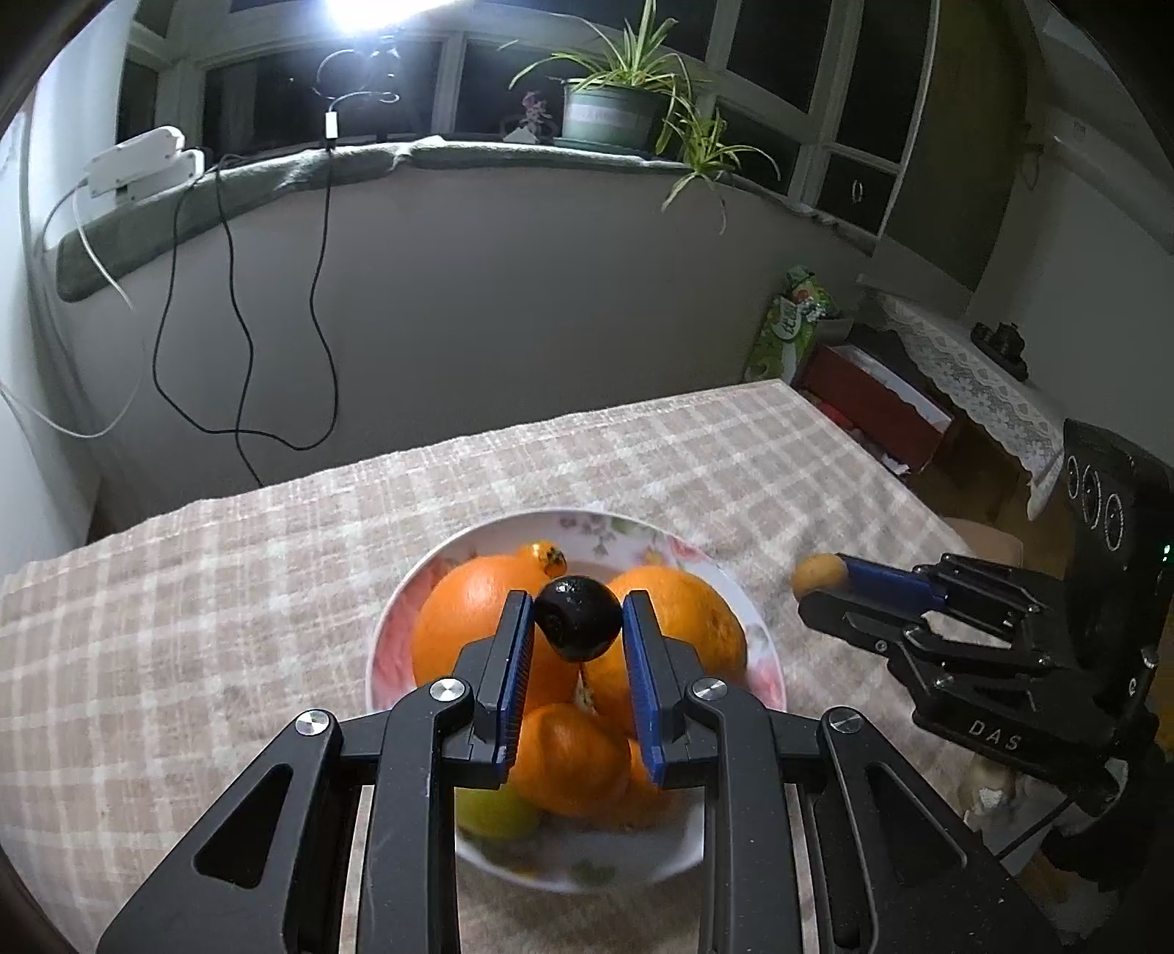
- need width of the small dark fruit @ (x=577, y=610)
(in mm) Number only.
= 23
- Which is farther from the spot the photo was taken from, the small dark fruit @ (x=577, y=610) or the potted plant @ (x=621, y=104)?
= potted plant
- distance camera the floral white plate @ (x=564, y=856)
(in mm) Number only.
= 120
